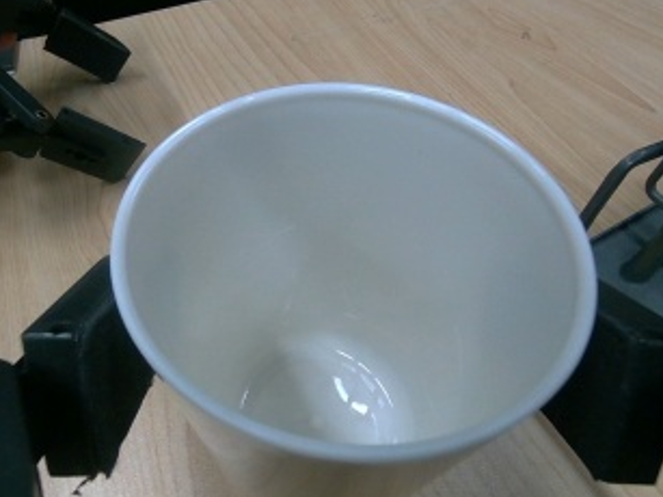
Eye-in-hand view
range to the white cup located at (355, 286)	13 cm.
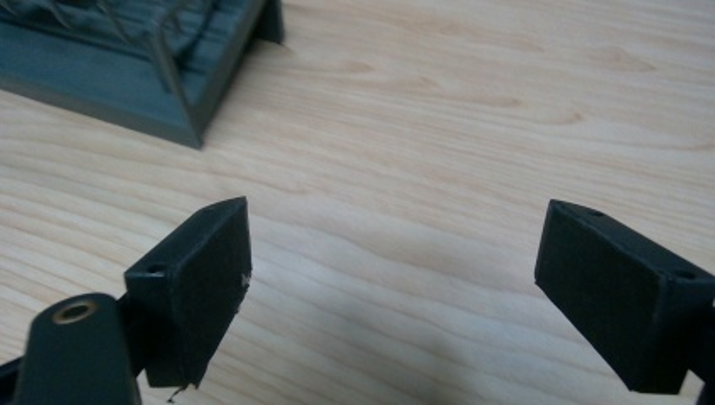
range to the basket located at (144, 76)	17 cm.
